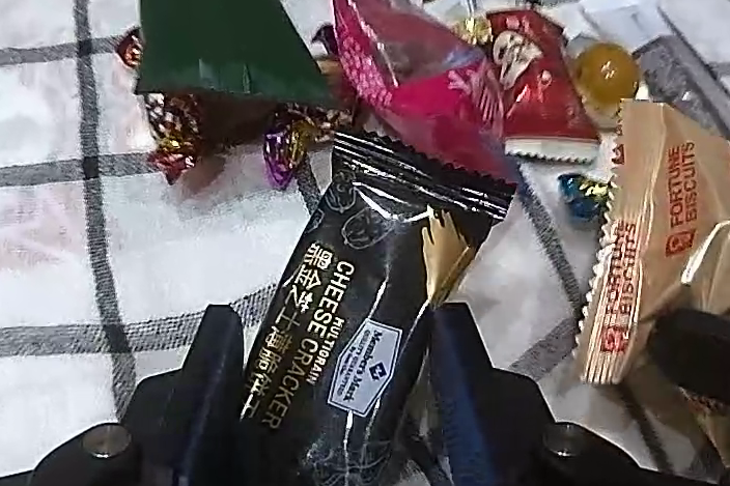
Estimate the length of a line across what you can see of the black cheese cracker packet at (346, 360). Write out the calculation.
Actual size ≈ 3.0 cm
Edges: (262, 327), (412, 387)
Apparent size = √((412 − 262)² + (387 − 327)²) = 162 px
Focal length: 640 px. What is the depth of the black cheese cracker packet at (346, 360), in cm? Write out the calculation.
Distance from the camera = focal length × actual size / apparent size = 640 × 3.0 / 162 = 11.9 cm
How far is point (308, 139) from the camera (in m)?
0.173
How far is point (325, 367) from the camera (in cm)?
11.4
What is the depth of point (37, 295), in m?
0.149
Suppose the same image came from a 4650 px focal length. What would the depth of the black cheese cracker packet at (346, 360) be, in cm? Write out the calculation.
Distance from the camera = focal length × actual size / apparent size = 4650 × 3.0 / 162 = 86.1 cm
